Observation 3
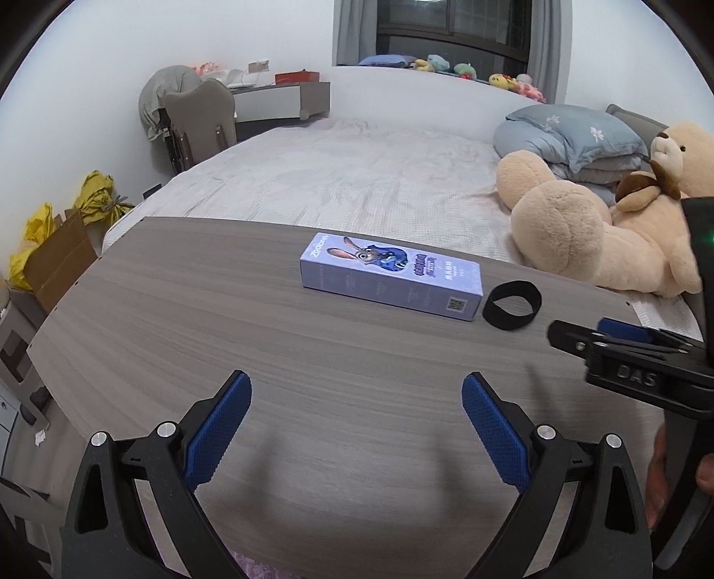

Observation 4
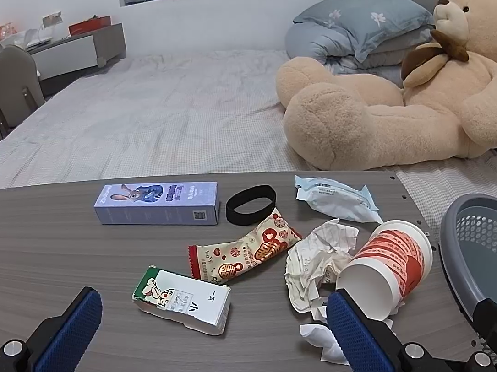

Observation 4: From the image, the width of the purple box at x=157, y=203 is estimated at 2.1 in.
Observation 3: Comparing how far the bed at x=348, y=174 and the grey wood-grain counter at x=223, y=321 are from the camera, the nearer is the grey wood-grain counter.
